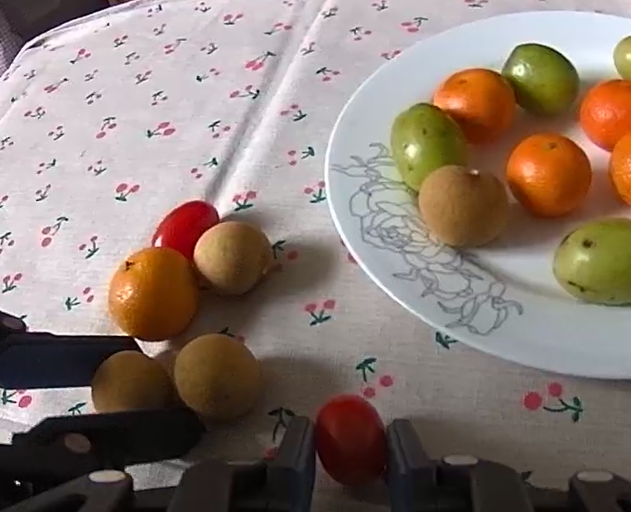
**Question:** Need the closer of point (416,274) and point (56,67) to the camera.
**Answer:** point (416,274)

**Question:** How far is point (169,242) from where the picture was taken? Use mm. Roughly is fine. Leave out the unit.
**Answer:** 230

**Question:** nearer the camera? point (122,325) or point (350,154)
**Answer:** point (122,325)

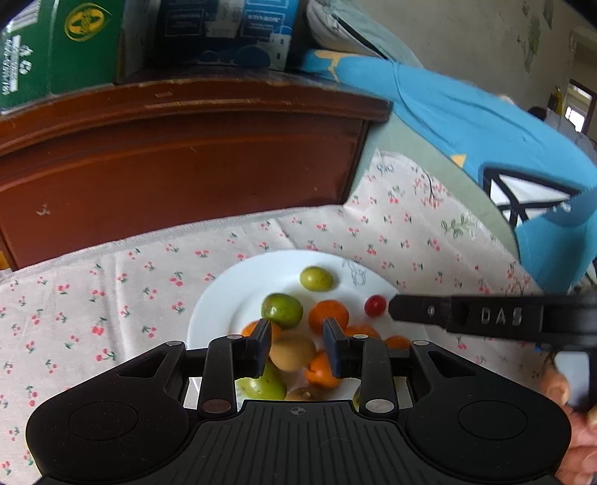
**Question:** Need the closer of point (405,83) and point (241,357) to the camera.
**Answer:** point (241,357)

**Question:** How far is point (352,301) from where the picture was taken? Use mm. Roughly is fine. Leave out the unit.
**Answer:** 264

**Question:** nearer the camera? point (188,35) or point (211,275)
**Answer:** point (211,275)

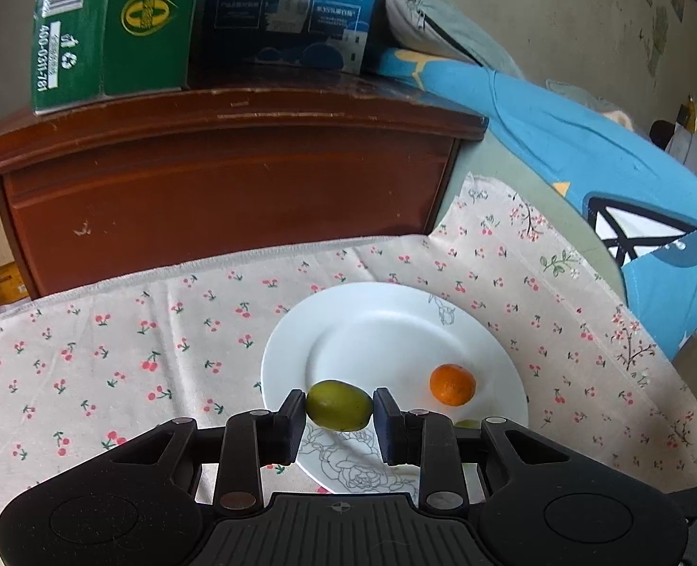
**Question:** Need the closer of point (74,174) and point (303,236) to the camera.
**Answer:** point (74,174)

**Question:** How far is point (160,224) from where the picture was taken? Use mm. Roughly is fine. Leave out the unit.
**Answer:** 261

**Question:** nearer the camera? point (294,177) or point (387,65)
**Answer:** point (294,177)

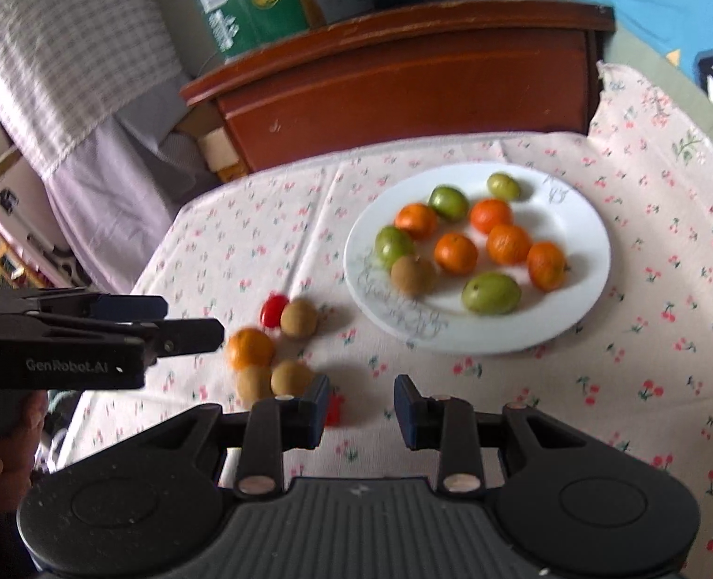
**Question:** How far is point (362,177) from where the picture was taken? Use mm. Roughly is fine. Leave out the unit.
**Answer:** 370

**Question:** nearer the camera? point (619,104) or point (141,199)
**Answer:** point (619,104)

